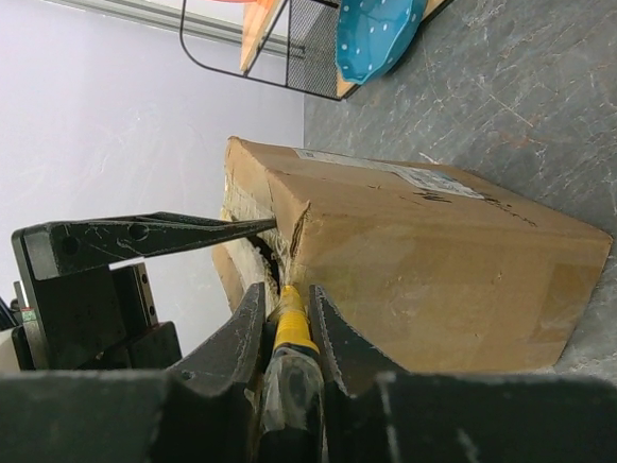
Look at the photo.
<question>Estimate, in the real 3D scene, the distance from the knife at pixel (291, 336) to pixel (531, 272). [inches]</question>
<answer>7.7 inches</answer>
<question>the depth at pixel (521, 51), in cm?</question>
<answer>34.4 centimeters</answer>
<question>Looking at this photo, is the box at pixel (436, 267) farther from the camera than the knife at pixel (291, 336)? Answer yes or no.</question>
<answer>Yes</answer>
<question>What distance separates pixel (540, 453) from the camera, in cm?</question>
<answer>3.1 centimeters</answer>
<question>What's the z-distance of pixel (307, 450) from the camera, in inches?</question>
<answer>2.8 inches</answer>
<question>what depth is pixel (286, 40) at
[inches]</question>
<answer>34.8 inches</answer>
